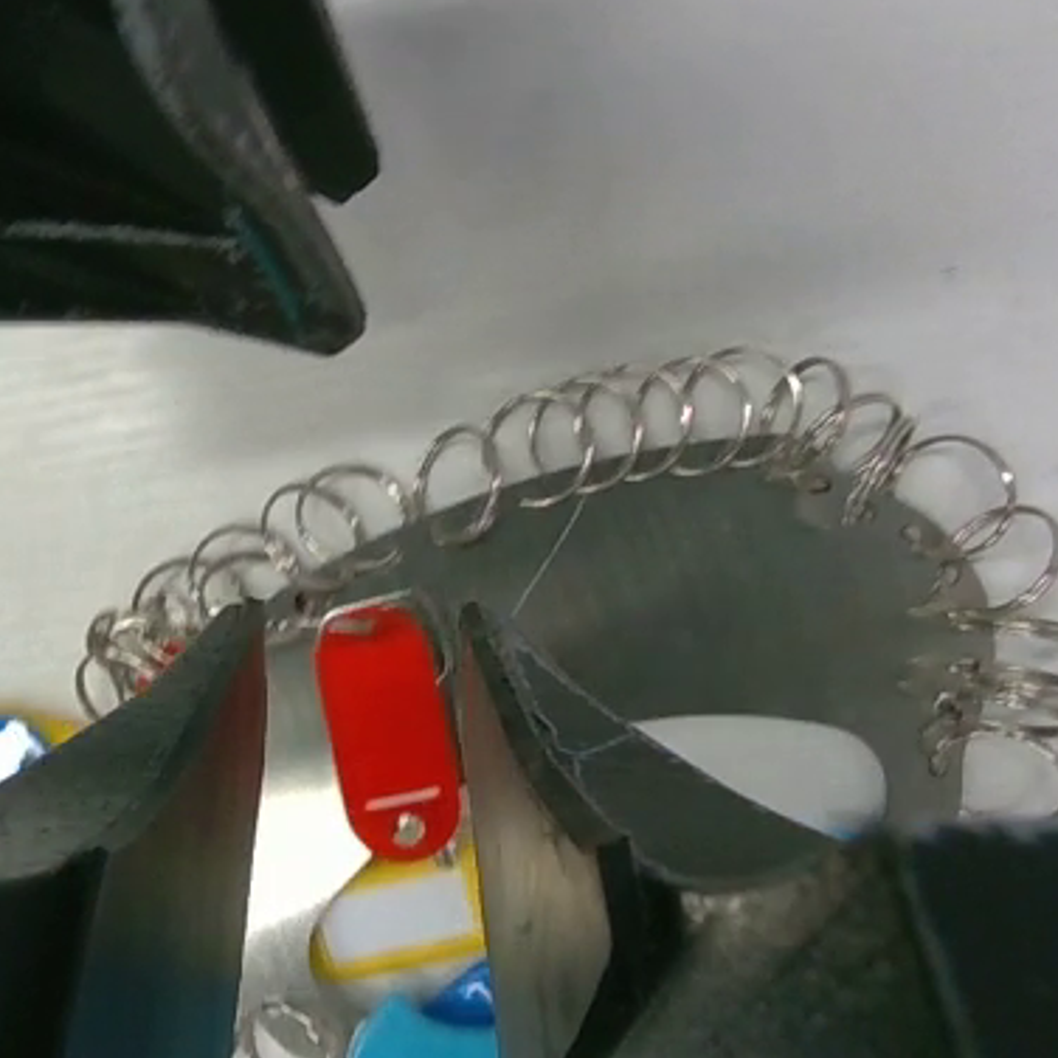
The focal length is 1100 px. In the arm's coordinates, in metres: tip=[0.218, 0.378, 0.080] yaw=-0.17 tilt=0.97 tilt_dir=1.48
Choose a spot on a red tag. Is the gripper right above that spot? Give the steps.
Red tag: pixel (389, 738)
Spot straight below the gripper: (403, 611)
Error right in the picture ≈ -0.003 m
Error up in the picture ≈ -0.024 m
Picture right, in the arm's axes = (cos(yaw), sin(yaw)) = (cos(-0.17), sin(-0.17)) = (0.986, -0.169)
Picture up, in the arm's axes = (-sin(yaw), cos(yaw)) = (0.169, 0.986)
Move = error right · picture right + error up · picture up = -0.003 · (0.986, -0.169) + (-0.024) · (0.169, 0.986) = (-0.007, -0.023) m
Target = tip + move = (0.218, 0.378) + (-0.007, -0.023) = (0.211, 0.355) m
Length of the move = √((-0.007)² + (-0.023)²) = 0.024 m
Lined up (within 0.02 m)? 0.024 ≥ 0.02, so no
